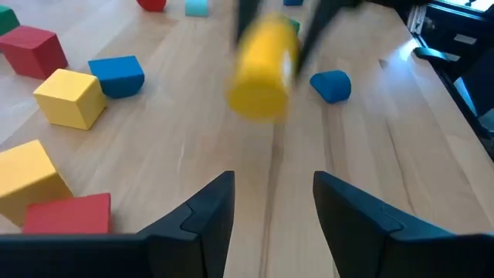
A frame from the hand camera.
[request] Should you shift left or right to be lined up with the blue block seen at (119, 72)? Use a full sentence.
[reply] With respect to the fingers, the blue block seen at (119, 72) is located on the left.
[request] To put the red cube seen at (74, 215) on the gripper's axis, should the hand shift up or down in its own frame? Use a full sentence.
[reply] In the tool frame, the vertical direction toward the red cube seen at (74, 215) is down.
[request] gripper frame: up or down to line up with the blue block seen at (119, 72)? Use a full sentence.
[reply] For pointing at the blue block seen at (119, 72), the required vertical shift in the gripper's own frame is up.
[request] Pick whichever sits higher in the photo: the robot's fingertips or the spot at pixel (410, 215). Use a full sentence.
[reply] In the photo, the robot's fingertips appear higher than the spot at pixel (410, 215).
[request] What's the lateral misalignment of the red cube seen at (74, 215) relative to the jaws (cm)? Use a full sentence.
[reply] The left-right offset of the red cube seen at (74, 215) with respect to the end effector is 10.2 cm left.
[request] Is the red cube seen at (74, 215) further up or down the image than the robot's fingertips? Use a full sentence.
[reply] In the image, the red cube seen at (74, 215) appears further down.
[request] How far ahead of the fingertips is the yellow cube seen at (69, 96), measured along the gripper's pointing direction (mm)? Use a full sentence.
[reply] Ignoring sideways offset, the yellow cube seen at (69, 96) is ahead of the fingertips along the gripper's pointing direction by 74 mm.
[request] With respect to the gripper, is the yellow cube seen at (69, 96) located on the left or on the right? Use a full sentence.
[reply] With respect to the fingers, the yellow cube seen at (69, 96) is located on the left.
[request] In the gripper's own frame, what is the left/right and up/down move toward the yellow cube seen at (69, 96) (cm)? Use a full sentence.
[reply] The sideways and vertical offset from the gripper's axis to the yellow cube seen at (69, 96) is 13.4 cm left and 2.6 cm up.
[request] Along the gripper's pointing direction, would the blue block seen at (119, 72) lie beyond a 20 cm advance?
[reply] No
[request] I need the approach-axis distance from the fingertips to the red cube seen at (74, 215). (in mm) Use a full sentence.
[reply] The remaining forward travel before the fingers are even with the red cube seen at (74, 215) is 12 mm.
